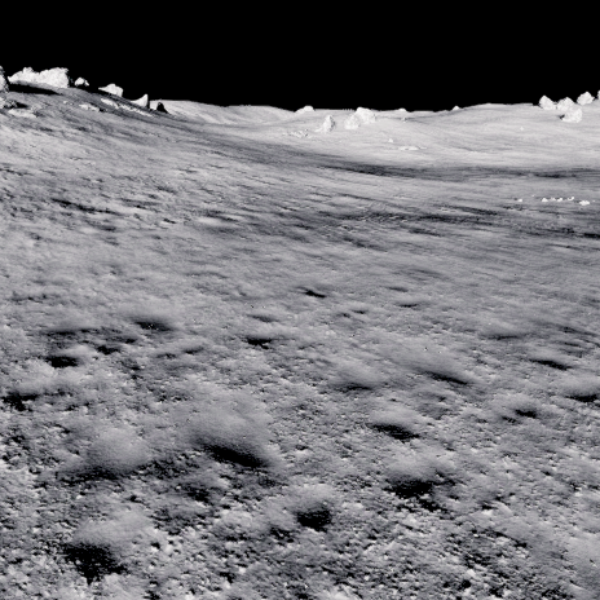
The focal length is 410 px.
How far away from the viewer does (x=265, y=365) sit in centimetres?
747

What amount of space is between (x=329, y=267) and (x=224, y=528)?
9102 mm

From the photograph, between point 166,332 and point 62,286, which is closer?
point 166,332

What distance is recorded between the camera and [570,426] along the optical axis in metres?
6.49

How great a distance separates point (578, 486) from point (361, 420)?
283 cm

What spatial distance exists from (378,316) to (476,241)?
885 cm

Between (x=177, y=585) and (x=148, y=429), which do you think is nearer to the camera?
(x=177, y=585)

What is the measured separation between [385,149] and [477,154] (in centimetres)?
1315

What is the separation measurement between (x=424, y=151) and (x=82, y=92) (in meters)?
48.4

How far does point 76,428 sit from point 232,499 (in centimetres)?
256

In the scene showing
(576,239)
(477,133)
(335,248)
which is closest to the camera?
(335,248)

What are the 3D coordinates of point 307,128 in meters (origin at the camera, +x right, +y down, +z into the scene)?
(1.00, -27.38, 67.67)

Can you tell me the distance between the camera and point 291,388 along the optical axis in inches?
271

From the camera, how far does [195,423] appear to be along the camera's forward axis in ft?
19.4

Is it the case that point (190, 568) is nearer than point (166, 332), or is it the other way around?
point (190, 568)

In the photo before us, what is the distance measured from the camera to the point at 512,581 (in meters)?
4.15

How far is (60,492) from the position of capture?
4.67m

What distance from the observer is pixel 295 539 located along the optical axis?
4369mm

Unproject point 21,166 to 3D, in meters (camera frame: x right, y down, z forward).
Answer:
(-16.06, -7.67, 23.41)

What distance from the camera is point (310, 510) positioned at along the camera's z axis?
4727 millimetres

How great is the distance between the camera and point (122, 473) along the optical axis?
4980 millimetres

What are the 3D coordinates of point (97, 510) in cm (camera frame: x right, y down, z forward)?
(-229, 238, 449)

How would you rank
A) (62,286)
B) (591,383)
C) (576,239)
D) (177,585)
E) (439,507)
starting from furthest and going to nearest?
(576,239)
(62,286)
(591,383)
(439,507)
(177,585)
